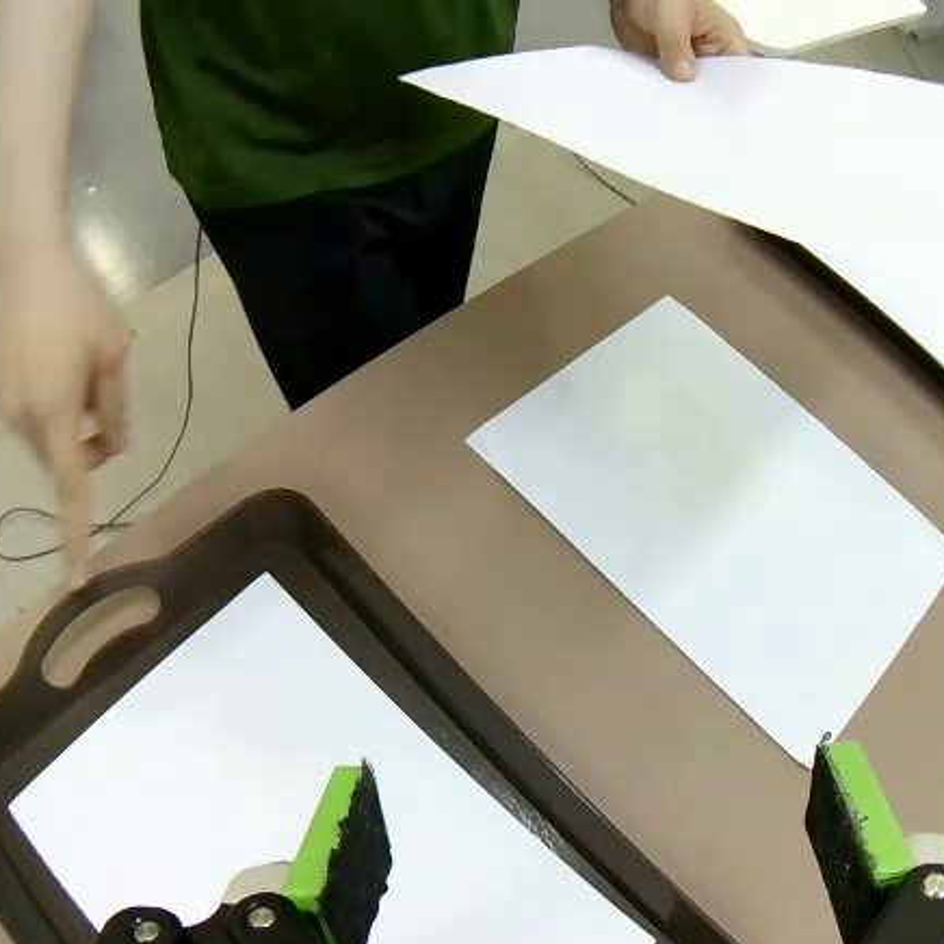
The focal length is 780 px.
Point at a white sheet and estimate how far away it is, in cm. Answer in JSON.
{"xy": [789, 572], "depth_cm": 49.0}
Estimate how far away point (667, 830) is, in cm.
40.8
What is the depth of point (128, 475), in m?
1.360
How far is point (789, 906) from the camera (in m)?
0.398
